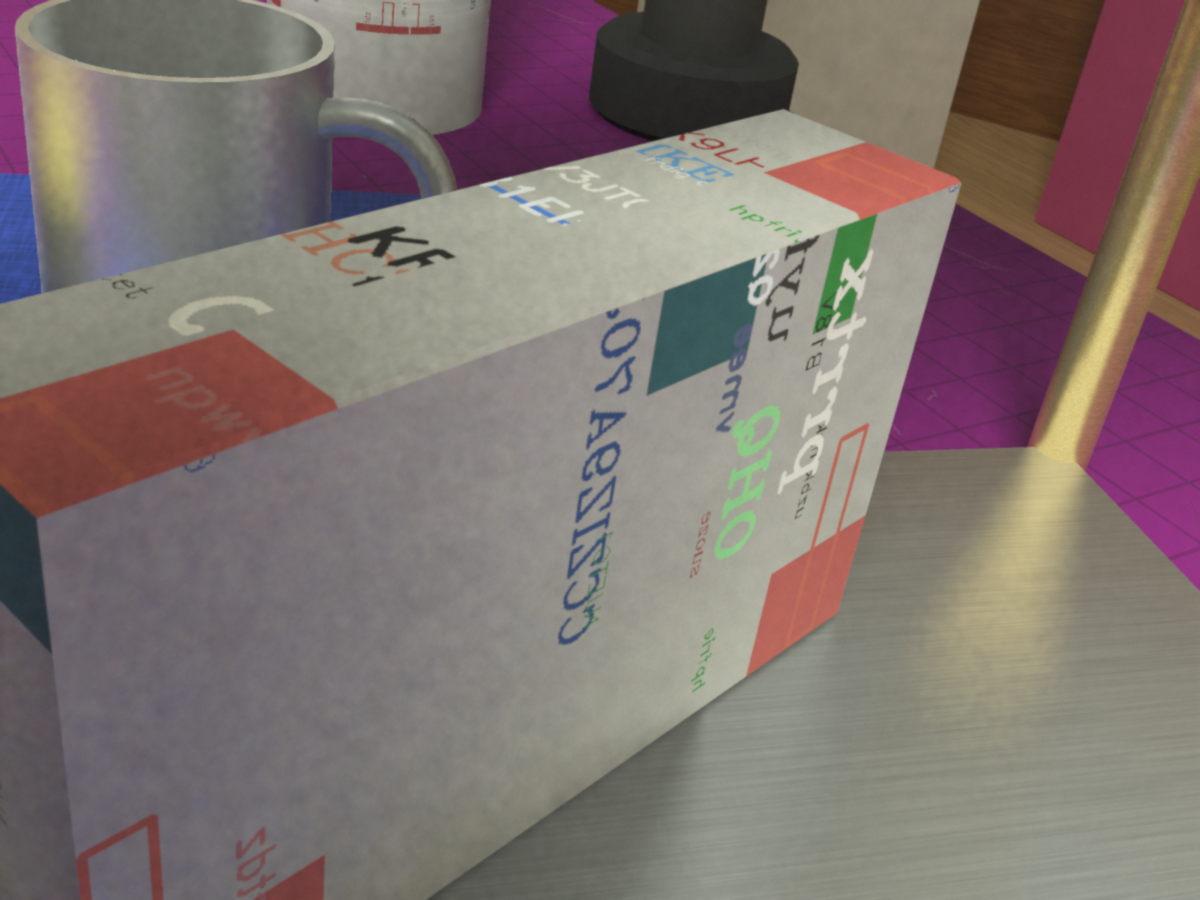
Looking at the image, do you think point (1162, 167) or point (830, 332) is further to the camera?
point (1162, 167)

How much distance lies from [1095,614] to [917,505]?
0.156 ft

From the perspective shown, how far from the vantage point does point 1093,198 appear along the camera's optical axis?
86.84 inches

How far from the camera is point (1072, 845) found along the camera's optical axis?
9.14 inches

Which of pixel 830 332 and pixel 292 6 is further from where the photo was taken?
pixel 292 6

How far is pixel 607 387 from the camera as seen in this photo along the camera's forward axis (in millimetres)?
177

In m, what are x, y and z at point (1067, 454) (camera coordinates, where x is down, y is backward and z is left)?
(0.001, -0.343, -0.119)

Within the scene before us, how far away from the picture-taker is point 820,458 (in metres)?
0.236

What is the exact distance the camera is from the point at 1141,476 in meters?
0.379

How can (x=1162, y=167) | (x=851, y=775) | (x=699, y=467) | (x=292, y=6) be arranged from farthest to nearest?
1. (x=292, y=6)
2. (x=1162, y=167)
3. (x=851, y=775)
4. (x=699, y=467)

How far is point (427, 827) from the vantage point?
195mm

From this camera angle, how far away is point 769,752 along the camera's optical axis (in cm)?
24.2

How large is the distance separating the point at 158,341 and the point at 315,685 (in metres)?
0.044

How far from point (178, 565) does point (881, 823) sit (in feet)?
0.465

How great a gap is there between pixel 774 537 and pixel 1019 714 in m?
0.065

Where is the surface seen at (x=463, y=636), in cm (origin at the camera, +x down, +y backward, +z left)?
(2.5, -17.9, 1.8)

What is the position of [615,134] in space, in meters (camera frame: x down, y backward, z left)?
(-0.132, -0.564, -0.006)

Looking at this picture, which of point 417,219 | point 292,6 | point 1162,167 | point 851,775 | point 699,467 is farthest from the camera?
point 292,6

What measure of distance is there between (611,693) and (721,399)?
0.173ft

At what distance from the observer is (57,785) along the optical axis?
14.0cm

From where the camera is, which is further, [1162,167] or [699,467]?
[1162,167]

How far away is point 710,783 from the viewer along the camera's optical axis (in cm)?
23.3

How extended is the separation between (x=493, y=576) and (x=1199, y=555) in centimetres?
24.1
